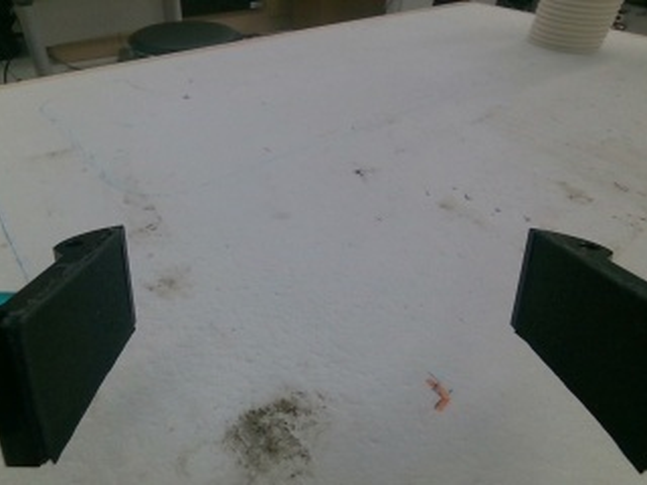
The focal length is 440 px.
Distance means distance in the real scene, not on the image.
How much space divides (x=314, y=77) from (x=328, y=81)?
0.015 m

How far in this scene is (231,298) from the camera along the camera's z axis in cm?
17.0

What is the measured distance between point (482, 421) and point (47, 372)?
0.125 m

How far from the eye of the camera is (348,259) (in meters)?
0.192

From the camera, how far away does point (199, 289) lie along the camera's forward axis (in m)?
0.171

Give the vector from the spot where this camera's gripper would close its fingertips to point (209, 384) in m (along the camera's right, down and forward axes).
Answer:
(-0.036, 0.039, 0.026)

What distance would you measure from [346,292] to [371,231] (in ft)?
0.141

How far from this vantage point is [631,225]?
23.1 centimetres

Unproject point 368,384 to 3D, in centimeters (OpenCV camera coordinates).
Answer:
(1.5, 4.7, 14.6)

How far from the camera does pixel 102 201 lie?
21.2 centimetres

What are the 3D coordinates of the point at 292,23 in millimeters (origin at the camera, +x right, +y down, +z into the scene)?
(-184, -1268, 2521)

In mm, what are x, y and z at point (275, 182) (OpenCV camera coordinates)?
(-26, -32, 236)

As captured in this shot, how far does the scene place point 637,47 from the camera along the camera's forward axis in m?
0.508

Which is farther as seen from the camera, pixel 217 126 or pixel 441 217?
pixel 217 126

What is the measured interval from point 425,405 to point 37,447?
0.370 ft

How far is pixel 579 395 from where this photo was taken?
8.8 cm

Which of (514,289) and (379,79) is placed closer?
(514,289)

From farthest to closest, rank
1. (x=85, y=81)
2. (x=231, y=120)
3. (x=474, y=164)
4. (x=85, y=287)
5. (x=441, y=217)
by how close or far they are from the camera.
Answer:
(x=85, y=81), (x=231, y=120), (x=474, y=164), (x=441, y=217), (x=85, y=287)

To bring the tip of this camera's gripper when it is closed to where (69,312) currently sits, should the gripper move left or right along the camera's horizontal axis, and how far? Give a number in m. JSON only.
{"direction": "left", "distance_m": 0.040}

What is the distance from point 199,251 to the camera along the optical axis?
0.189m

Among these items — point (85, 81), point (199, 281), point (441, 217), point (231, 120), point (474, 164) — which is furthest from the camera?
point (85, 81)

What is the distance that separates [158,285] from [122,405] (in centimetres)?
5.2

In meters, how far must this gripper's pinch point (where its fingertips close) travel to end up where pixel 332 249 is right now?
0.083

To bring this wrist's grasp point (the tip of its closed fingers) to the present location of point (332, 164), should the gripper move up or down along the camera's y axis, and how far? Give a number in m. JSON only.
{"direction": "up", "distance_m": 0.052}

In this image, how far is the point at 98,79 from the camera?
33.5 cm

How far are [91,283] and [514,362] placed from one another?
140 millimetres

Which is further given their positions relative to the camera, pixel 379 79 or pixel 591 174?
pixel 379 79
